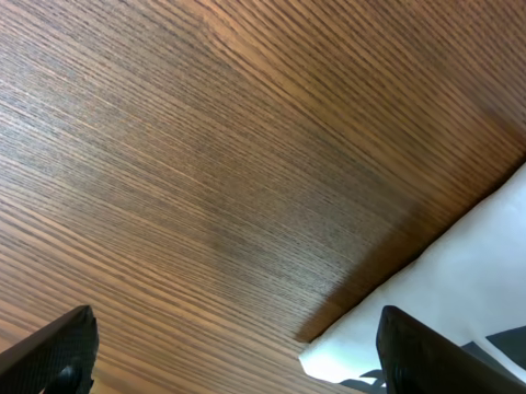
the cloth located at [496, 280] fingertip range (inches): 6.4
